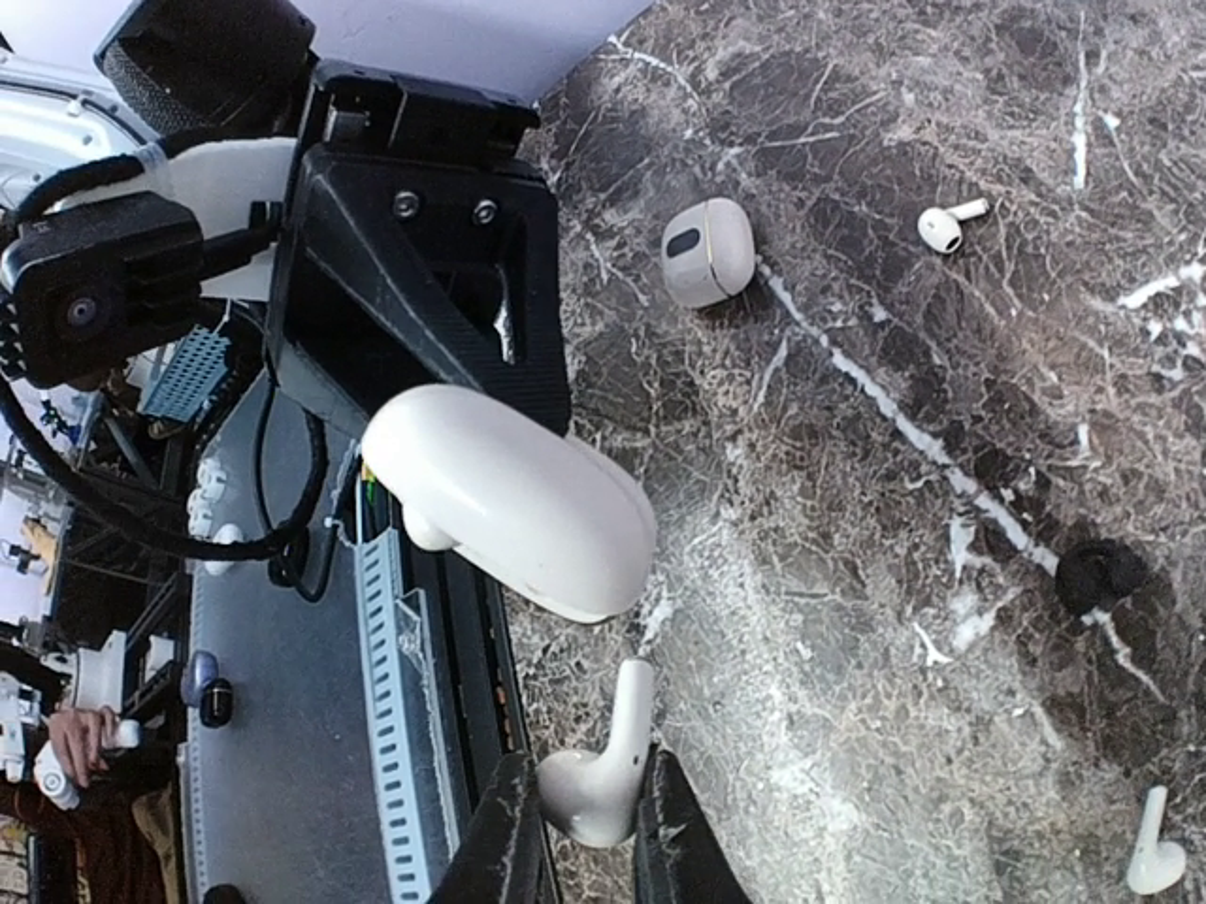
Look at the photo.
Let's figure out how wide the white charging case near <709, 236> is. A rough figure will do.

Just about 0.04 meters.

